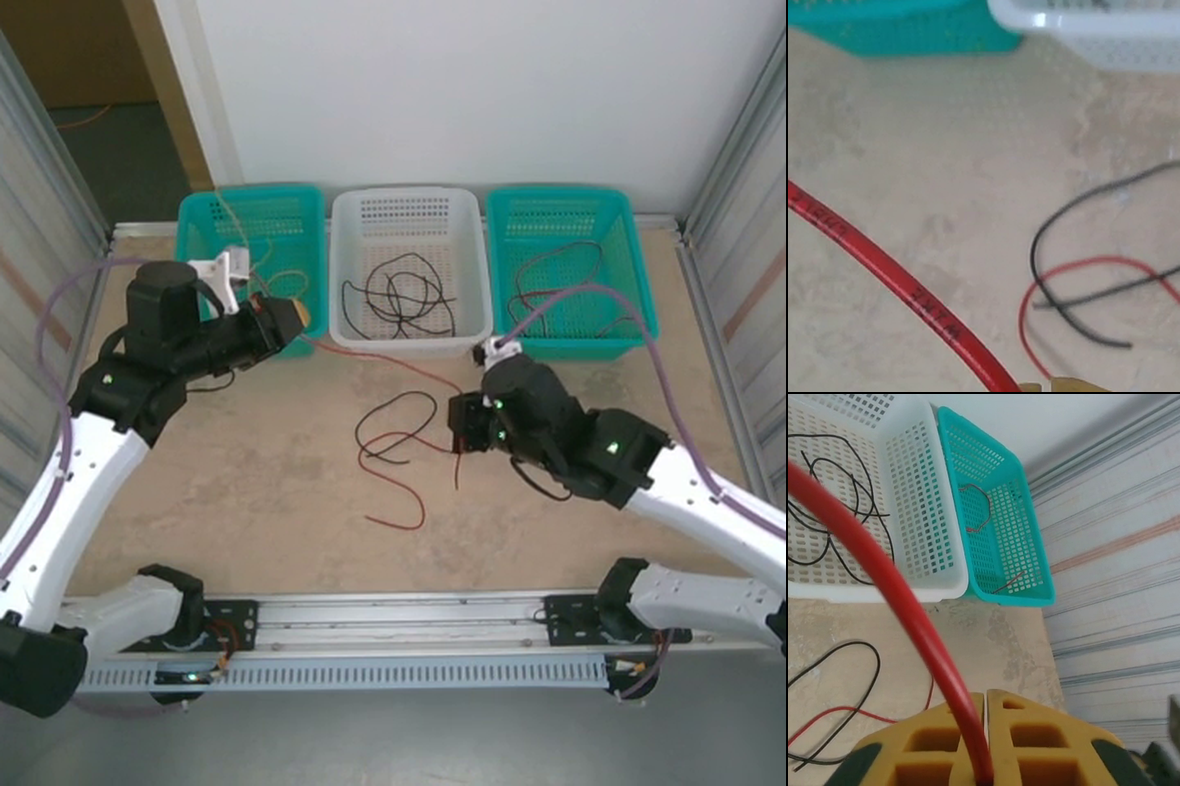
The real-world distance between the spot at pixel column 884, row 191 and the table located at column 825, row 341 is approximately 13.3cm.
Checking the spot at pixel column 1070, row 332 against the spot at pixel column 884, row 191, the one with less depth is the spot at pixel column 1070, row 332.
The depth of the table located at column 825, row 341 is 43.2cm.
Judging by eye, the spot at pixel column 896, row 104 is 50.0cm from the camera.
The spot at pixel column 908, row 342 is more remote from the camera than the spot at pixel column 1021, row 4 by 5.7cm.
Given the spot at pixel column 932, row 64 and the spot at pixel column 1151, row 59, the farther one from the lens is the spot at pixel column 932, row 64.
